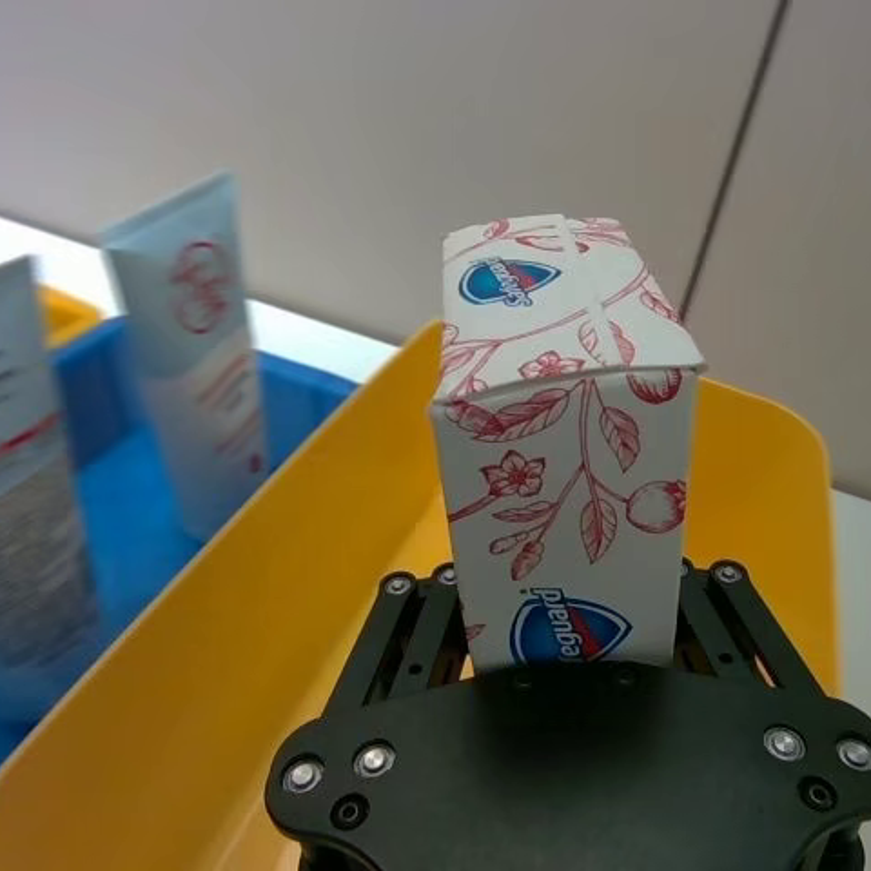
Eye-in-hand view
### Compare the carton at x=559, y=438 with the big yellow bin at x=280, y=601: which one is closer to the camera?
The carton, by the look of it.

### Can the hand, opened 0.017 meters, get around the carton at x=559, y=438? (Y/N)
N

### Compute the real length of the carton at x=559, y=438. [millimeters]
84 millimeters, roughly.

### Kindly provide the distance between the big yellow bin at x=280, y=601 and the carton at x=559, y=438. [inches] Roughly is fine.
approx 8 inches

